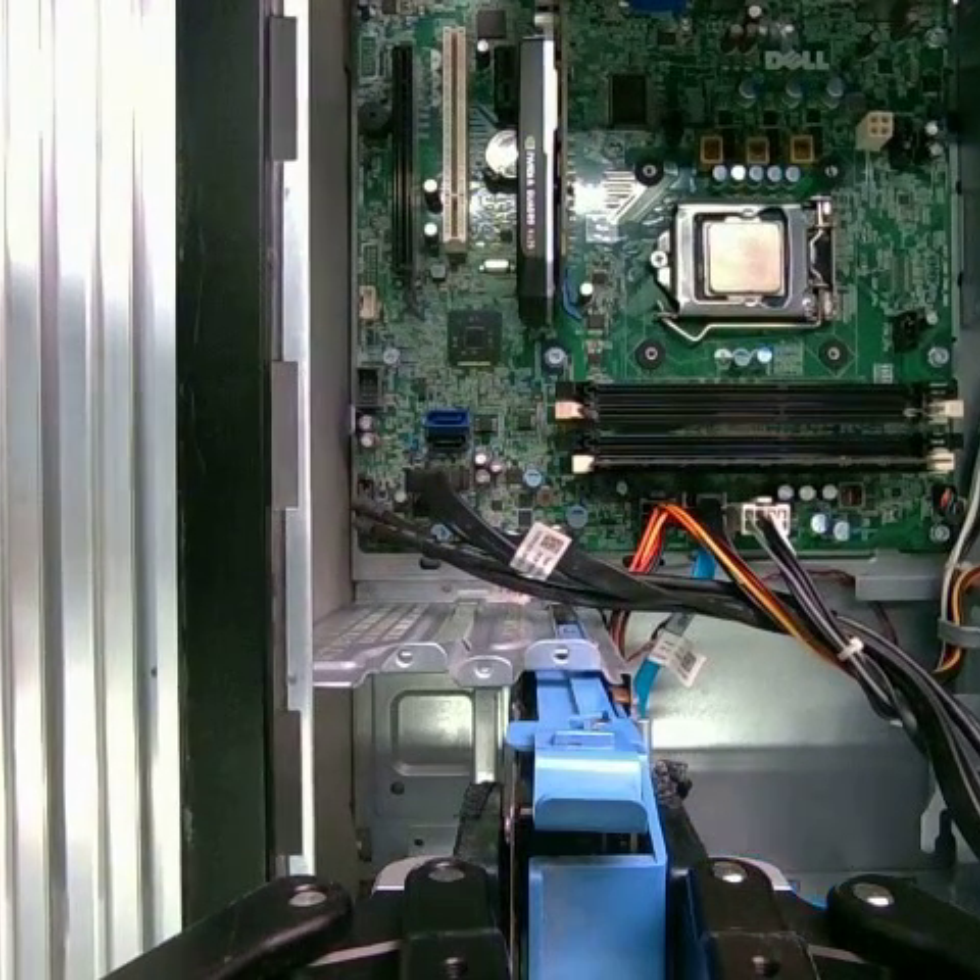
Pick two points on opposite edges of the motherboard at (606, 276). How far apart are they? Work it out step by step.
True span ~ 24.4 cm
Edges: (358, 276), (952, 276)
Span in pixels = 952 - 358 = 594 px
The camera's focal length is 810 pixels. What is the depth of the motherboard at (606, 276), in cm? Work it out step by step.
Depth = focal length * true span / span in pixels = 810 * 24.4 / 594 = 33.3 cm
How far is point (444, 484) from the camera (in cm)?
27.9
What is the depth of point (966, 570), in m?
0.309
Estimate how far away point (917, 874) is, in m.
0.344
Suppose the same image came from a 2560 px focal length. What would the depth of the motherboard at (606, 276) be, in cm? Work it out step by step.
Depth = focal length * true span / span in pixels = 2560 * 24.4 / 594 = 105.2 cm
